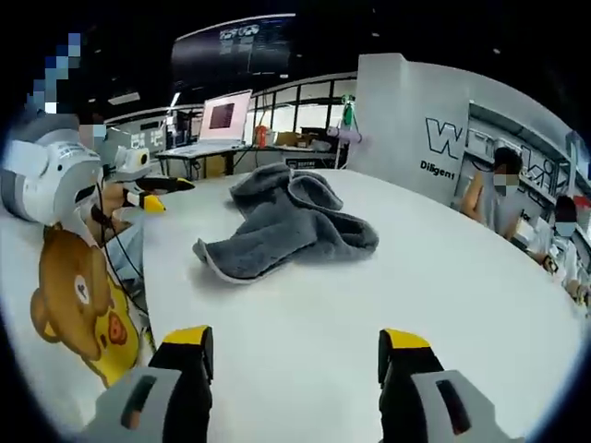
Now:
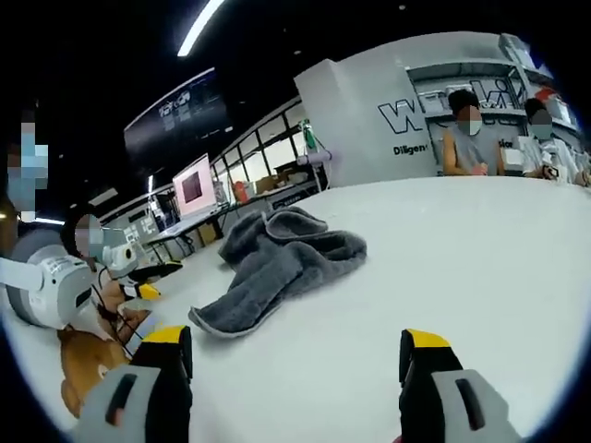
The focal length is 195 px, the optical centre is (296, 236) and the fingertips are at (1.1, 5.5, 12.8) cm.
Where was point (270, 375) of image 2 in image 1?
[266, 333]
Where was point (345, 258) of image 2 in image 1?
[357, 246]
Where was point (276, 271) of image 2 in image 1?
[292, 232]
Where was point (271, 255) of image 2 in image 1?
[288, 213]
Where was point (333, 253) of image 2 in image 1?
[347, 236]
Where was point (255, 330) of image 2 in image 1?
[255, 283]
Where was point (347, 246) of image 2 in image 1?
[362, 236]
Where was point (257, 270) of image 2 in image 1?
[271, 224]
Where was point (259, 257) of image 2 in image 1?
[273, 211]
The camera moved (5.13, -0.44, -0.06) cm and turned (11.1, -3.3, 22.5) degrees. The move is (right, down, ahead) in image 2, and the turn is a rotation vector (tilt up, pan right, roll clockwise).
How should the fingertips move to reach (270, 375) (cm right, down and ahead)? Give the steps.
Match in image 1: (266, 333)
Lens distortion: too large to triangulate
Depth by eye ≈ 16.1 cm
Right of the camera ≈ -2.7 cm
Down from the camera ≈ 14.1 cm
From the fingertips = (right, down, depth) − fingertips = (-2.7, 14.1, 16.1) − (1.1, 5.5, 12.8) = (-3.8, 8.6, 3.3) cm
If I closed now, would that point be between the fingertips? no
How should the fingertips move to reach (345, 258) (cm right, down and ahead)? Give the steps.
Match in image 1: (357, 246)
Lens distortion: small
With the camera's turn undone = (357, 246) rotated by (-11.1, 3.3, -22.5) degrees = (377, 257)
Parallax in x = 377 − 345 = 32 px
Pixels from centre = 377 − 296 = 81 px
Depth = (focal length × move right − pixels from centre × move ahead) / parallax = (195 × 5.13 − 81 × (-0.06)) / 32 = (1000.35 − (-4.86)) / 32 = 1005.21 / 32 = 31.4 cm
Right of the camera ≈ 8.2 cm
Down from the camera ≈ 3.6 cm
From the fingertips = (right, down, depth) − fingertips = (8.2, 3.6, 31.4) − (1.1, 5.5, 12.8) = (7.1, -1.9, 18.6) cm
If I closed now, would that point be between the fingertips? no
